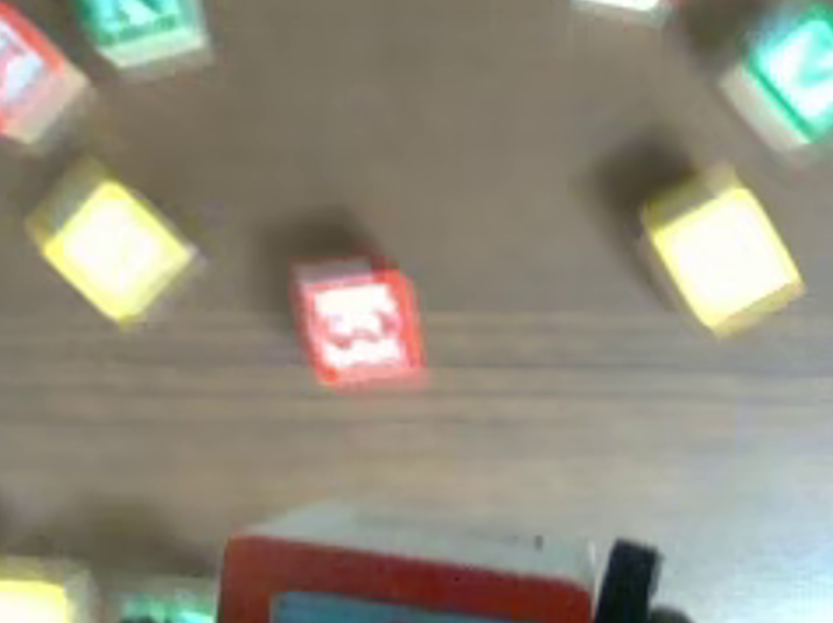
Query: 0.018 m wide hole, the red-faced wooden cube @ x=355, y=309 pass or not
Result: no
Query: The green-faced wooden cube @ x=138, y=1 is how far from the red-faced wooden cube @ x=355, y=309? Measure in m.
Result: About 0.113 m, straight-line.
